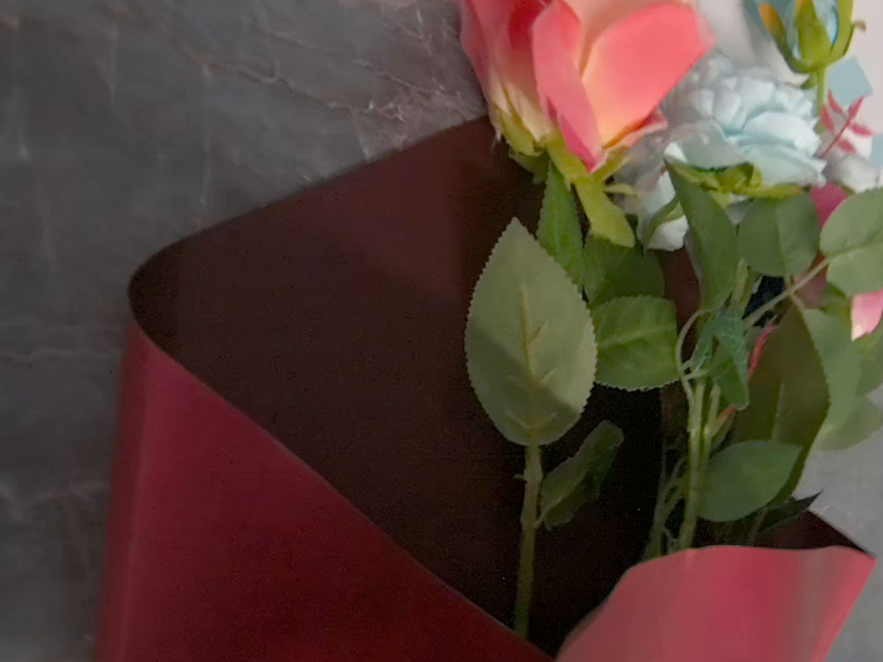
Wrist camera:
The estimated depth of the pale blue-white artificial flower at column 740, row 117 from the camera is 20 cm.
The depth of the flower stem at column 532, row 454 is 18 cm.
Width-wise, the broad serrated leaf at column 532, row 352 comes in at 4 cm.
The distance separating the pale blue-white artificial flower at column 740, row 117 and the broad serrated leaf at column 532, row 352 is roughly 11 cm.
